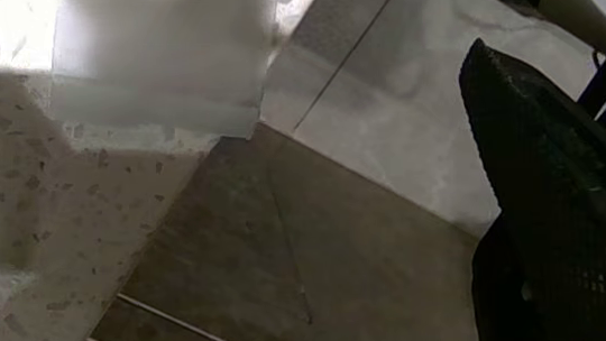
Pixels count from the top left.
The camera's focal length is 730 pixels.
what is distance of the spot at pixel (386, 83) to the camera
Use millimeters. 1171 mm
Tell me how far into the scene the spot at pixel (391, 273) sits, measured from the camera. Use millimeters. 955 mm
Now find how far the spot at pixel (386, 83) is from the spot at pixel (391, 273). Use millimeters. 337 mm
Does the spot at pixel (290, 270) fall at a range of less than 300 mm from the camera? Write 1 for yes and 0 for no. 0
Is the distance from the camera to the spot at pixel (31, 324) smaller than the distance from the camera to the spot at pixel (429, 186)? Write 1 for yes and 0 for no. 1
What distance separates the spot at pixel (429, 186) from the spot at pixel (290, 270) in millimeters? 543 mm
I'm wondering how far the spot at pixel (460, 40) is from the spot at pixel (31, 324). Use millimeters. 1062 mm
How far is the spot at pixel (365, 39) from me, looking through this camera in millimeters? 1126 mm
